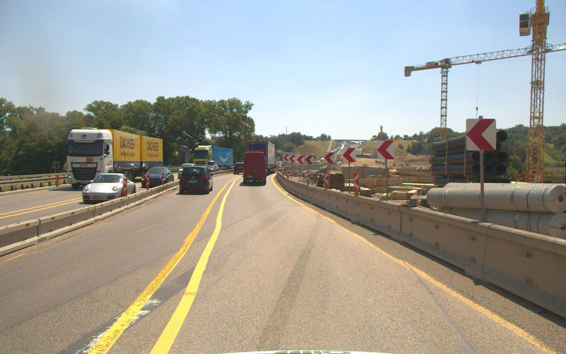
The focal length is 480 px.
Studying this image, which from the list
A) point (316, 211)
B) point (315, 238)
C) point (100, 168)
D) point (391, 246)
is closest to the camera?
point (391, 246)

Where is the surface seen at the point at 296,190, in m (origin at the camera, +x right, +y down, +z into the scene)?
(0.52, 0.95, 29.47)

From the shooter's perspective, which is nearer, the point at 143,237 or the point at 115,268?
the point at 115,268

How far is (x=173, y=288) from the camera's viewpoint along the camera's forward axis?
6.38 meters

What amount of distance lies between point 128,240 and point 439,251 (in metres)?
6.76

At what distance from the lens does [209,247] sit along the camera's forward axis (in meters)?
9.74

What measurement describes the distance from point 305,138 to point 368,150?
19.4 meters

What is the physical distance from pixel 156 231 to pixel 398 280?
7.42 m

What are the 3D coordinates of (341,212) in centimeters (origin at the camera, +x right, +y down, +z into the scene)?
(191, 130, 1676)

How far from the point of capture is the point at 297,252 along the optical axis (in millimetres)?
9034

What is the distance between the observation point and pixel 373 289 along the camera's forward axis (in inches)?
251

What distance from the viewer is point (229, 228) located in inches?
514

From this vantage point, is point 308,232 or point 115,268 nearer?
point 115,268

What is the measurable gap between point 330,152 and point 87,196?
13627mm

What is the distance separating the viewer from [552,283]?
17.7 feet

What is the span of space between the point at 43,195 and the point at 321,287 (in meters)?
24.9

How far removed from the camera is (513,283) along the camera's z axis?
6058 millimetres

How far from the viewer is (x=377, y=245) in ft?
33.4

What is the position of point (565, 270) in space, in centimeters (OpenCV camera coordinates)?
(302, 99, 517)

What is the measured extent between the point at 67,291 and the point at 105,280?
651 mm

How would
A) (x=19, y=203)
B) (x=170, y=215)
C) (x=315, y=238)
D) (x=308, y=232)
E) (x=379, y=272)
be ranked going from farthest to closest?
(x=19, y=203), (x=170, y=215), (x=308, y=232), (x=315, y=238), (x=379, y=272)

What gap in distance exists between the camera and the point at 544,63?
255 feet

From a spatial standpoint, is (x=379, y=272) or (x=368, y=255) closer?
(x=379, y=272)
